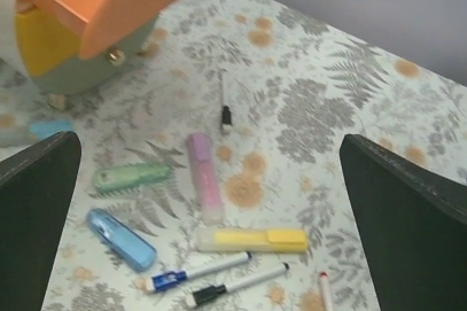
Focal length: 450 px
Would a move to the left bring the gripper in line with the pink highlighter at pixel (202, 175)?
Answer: yep
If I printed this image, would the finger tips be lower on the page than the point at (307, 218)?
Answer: Nope.
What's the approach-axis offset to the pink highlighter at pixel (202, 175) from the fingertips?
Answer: Around 172mm to go.
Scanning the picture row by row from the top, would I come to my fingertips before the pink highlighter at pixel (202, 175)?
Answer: Yep.
